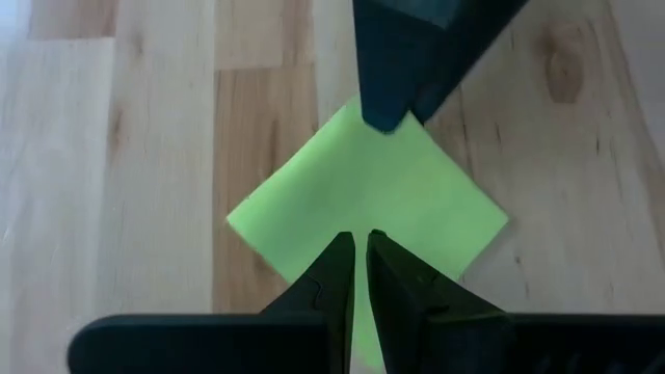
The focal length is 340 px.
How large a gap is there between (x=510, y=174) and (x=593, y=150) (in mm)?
39

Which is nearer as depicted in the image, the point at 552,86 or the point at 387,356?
the point at 387,356

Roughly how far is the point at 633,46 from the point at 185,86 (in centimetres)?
20.2

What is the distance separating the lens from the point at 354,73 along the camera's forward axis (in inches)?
5.79

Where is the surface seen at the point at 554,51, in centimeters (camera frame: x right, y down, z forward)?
(10.0, -6.3, 15.2)

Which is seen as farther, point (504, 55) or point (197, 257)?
point (504, 55)

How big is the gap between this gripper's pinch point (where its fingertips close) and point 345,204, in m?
0.024

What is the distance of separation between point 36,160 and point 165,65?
65 millimetres

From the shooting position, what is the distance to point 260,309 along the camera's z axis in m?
0.127

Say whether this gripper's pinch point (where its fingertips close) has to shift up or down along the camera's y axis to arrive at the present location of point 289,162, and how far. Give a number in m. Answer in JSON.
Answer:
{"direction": "up", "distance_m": 0.030}

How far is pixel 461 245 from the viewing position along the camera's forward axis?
0.427 ft

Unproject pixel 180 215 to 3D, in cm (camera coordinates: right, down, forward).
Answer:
(-6.1, 1.0, 13.3)

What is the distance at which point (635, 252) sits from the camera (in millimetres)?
134

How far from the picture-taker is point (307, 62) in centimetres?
14.8

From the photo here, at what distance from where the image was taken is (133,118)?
0.141 metres

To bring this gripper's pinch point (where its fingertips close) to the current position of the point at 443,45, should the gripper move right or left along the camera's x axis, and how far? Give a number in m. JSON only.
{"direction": "right", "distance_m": 0.020}

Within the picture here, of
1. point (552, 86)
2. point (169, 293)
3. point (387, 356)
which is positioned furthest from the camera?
point (552, 86)

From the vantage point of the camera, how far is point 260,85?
0.145 metres

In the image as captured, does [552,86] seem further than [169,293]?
Yes

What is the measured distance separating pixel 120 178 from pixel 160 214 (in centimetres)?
2.3

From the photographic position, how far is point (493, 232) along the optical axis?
133 mm

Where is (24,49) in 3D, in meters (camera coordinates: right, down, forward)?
(-0.136, -0.062, 0.146)

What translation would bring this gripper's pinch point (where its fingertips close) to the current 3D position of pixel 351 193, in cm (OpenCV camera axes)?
(-0.4, -1.8, 1.9)

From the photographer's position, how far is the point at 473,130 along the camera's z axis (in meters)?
0.143

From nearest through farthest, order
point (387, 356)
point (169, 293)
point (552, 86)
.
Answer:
point (387, 356)
point (169, 293)
point (552, 86)

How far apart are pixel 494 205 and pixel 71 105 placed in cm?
18.1

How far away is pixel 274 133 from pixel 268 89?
2.0cm
